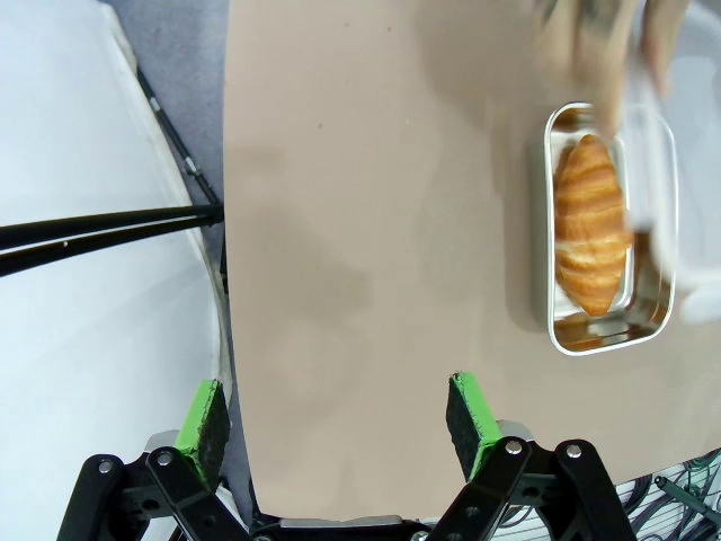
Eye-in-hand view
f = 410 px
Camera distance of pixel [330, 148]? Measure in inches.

About 11.8 inches

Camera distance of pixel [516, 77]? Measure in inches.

About 11.2 inches

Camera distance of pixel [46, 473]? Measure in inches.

About 16.9 inches

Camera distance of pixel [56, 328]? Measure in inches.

About 21.0 inches

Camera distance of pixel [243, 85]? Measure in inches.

About 11.4 inches

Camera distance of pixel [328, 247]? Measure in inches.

About 12.3 inches

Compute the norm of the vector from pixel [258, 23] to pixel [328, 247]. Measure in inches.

About 7.6 inches

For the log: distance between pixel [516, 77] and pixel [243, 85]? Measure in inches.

About 8.6 inches

